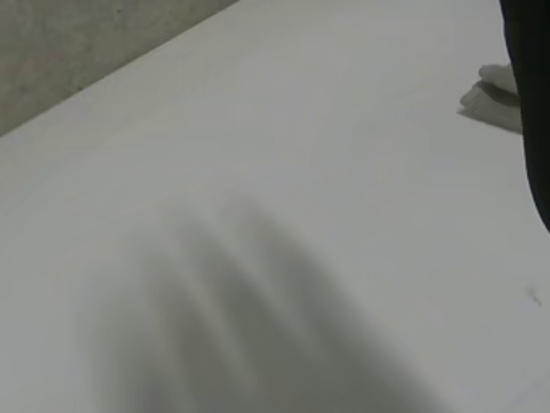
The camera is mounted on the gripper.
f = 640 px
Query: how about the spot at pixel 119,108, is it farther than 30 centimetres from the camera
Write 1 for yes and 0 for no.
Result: 1
